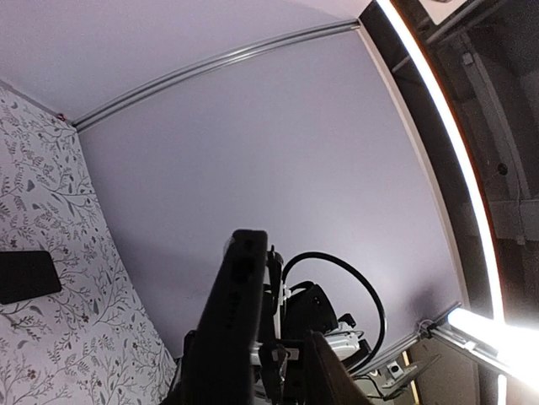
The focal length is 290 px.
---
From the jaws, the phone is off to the left as seen in the photo.
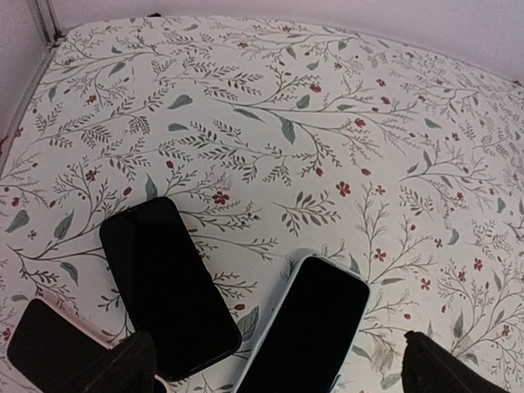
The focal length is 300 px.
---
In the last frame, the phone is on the left.
